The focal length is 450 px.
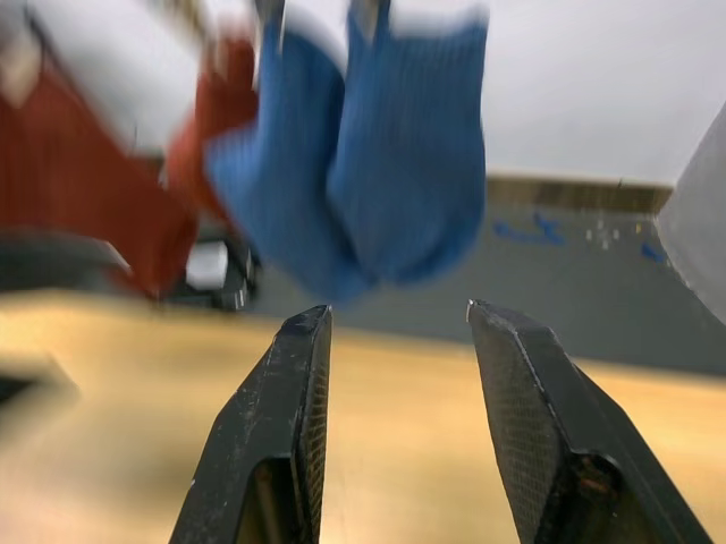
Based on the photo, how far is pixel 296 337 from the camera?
3.05 inches

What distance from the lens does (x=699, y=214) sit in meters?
0.920

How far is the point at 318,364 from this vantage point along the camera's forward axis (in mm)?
74

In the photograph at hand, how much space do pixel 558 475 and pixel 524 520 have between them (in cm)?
1.5

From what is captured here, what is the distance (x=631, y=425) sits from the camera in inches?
2.42

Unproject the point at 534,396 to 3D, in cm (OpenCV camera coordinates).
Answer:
(2.5, 1.9, 6.6)

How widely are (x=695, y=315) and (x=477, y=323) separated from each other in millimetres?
1034

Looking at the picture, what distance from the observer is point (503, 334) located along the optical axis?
0.080 meters

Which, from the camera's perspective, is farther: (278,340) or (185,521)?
(278,340)

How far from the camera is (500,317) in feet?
0.280

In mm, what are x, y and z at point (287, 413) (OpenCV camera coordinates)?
(-11, 20, 62)

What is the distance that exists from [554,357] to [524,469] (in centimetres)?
1.8

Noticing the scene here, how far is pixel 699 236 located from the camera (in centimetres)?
92.8

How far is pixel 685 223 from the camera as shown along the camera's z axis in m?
0.954

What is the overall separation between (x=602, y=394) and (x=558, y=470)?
0.013 metres

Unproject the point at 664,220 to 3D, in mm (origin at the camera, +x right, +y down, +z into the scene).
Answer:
(687, -112, 1007)

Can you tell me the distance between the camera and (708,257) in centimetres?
91.7

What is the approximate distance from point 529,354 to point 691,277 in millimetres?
1090
